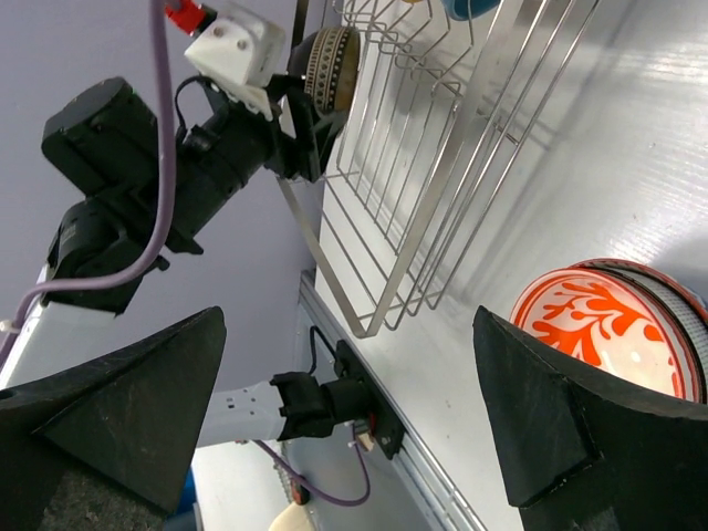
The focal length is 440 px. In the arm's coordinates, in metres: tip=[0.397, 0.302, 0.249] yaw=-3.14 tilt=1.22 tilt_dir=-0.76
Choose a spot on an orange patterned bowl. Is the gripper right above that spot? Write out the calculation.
Orange patterned bowl: pixel (617, 315)
Where the gripper would land: (633, 276)
Error right in the image ≈ -0.025 m
Error up in the image ≈ -0.032 m
Image right, in the arm's axes = (cos(yaw), sin(yaw)) = (cos(-3.14), sin(-3.14)) = (-1.000, -0.002)
Image up, in the arm's axes = (-sin(yaw), cos(yaw)) = (0.002, -1.000)
Move = error right × image right + error up × image up = -0.025 × (-1.000, -0.002) + (-0.032) × (0.002, -1.000) = (0.025, 0.032) m
Goal = tip + move = (0.397, 0.302) + (0.025, 0.032) = (0.422, 0.334) m
Distance to move = √(0.025² + 0.032²) = 0.041 m
Lined up (within 0.02 m)? 0.041 ≥ 0.02, so no
